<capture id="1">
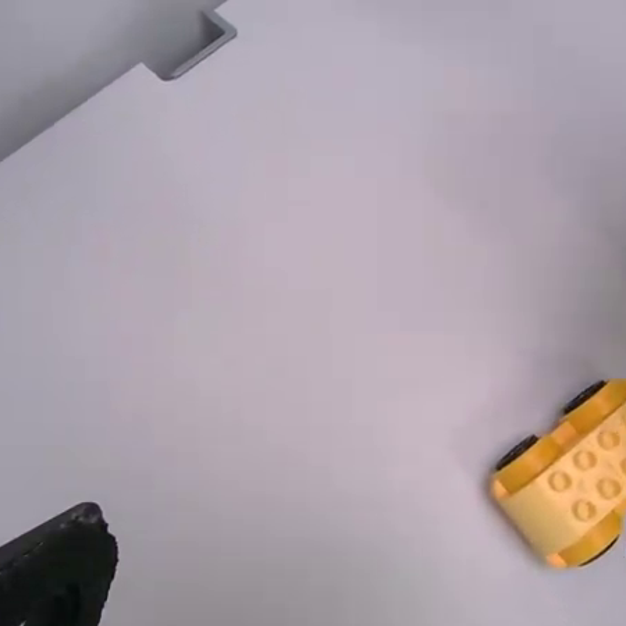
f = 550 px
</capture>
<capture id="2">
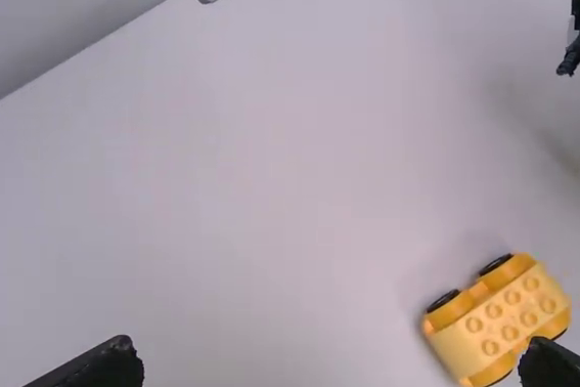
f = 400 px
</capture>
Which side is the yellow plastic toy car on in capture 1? Right.
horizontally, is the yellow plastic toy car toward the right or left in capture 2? Right.
